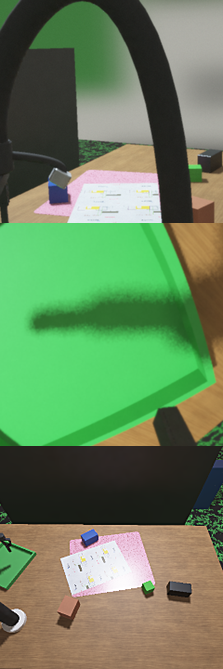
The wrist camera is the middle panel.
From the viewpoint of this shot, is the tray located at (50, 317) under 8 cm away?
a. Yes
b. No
b.
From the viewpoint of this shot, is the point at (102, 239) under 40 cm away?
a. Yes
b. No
a.
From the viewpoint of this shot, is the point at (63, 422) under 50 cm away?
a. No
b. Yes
b.
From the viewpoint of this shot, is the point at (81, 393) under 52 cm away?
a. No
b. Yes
b.
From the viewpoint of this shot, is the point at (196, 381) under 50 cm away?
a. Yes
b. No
a.
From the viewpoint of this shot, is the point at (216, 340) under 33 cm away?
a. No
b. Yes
b.
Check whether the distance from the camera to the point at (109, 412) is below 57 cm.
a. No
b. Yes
b.
